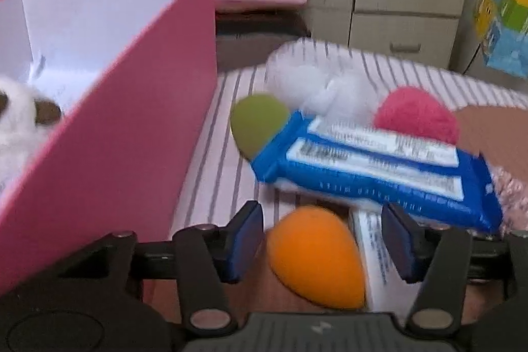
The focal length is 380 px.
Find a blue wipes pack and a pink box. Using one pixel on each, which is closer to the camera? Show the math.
Blue wipes pack: pixel (364, 168), depth ≈ 18.9 cm
Pink box: pixel (126, 90), depth ≈ 13.1 cm
Depths: 13.1 < 18.9
Closer: pink box
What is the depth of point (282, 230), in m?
0.16
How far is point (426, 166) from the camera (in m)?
0.20
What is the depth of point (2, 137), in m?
0.15
